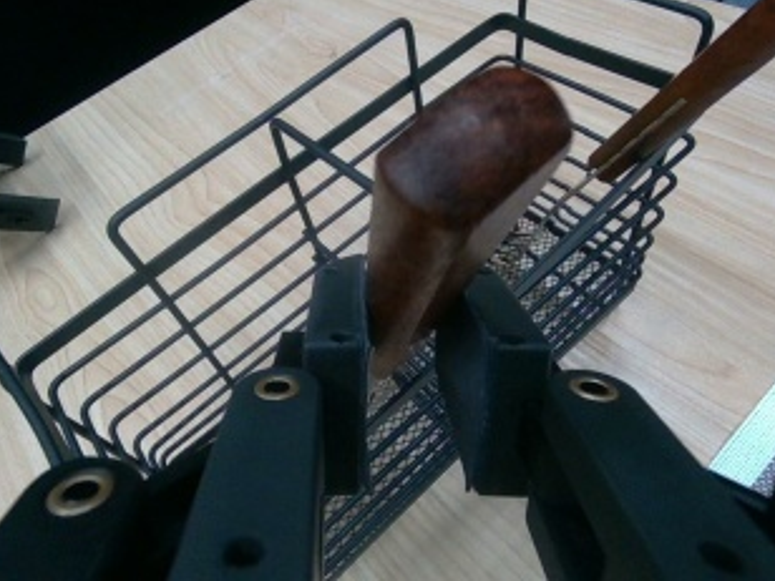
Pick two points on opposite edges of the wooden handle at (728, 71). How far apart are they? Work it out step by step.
Actual size ≈ 1.0 cm
Opposite edges: (709, 48), (739, 85)
Size in pixels = √((739 − 709)² + (85 − 48)²) = 48 px
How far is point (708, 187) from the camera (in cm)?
29.3
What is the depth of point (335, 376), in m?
0.076
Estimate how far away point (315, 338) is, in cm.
7.7
